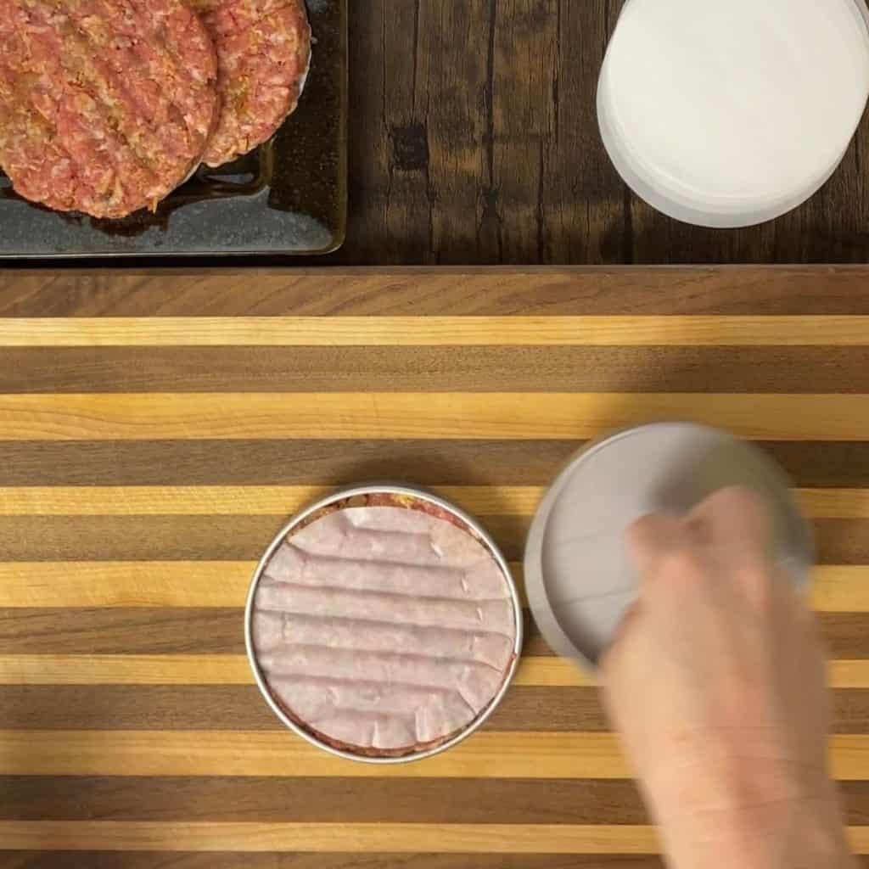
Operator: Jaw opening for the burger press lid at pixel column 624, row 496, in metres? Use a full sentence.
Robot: To fit around the burger press lid at pixel column 624, row 496, the fingers should spread 0.108 metres.
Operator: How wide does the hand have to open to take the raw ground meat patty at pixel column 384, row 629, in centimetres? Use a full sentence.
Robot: The raw ground meat patty at pixel column 384, row 629 measures 11.0 centimetres across.
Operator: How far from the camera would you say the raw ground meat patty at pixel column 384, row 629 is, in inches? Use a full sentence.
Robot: The camera is separated from the raw ground meat patty at pixel column 384, row 629 by 26.3 inches.
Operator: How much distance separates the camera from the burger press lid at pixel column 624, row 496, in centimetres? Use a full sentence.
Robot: The camera sees the burger press lid at pixel column 624, row 496 at a depth of 62.9 centimetres.
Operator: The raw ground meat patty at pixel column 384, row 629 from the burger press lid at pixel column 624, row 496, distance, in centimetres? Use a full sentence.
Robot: The vector from the raw ground meat patty at pixel column 384, row 629 to the burger press lid at pixel column 624, row 496 has a length of 11.9 centimetres.
